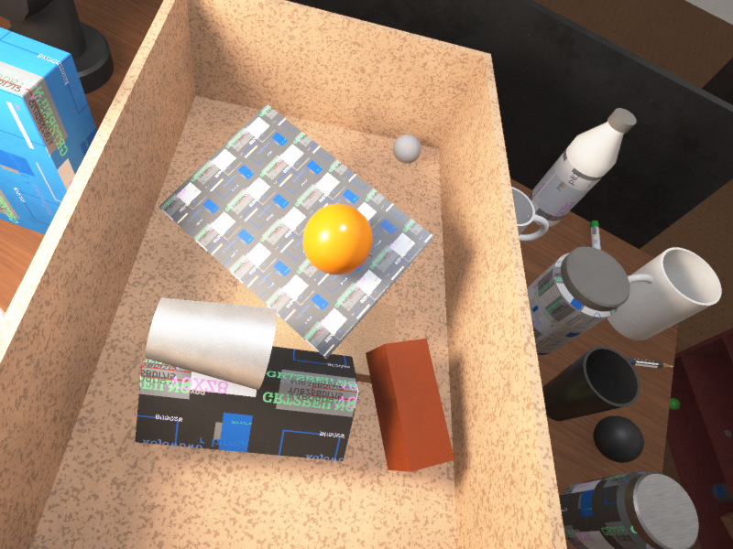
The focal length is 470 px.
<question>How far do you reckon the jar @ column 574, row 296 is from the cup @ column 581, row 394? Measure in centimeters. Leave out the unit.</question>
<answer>10.3</answer>
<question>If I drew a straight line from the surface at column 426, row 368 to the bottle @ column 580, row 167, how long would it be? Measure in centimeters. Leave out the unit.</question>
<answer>36.2</answer>
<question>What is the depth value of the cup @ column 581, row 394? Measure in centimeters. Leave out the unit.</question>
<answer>48.9</answer>
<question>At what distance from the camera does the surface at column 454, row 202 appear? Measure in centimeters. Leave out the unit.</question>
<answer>63.6</answer>
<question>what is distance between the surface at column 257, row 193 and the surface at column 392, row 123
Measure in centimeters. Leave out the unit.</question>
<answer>30.3</answer>
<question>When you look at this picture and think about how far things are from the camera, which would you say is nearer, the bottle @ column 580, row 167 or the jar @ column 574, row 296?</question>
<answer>jar</answer>
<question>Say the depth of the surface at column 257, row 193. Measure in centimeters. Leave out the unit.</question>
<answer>49.6</answer>
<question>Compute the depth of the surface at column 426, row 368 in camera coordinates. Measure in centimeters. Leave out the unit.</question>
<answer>47.1</answer>
